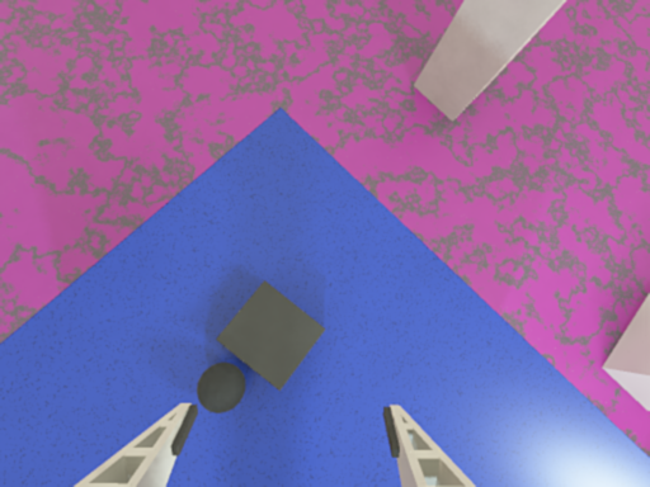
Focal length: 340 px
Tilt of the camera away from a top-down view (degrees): 14
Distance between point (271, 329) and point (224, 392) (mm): 73
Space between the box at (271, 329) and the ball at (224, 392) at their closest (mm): 8
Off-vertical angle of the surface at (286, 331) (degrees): 90
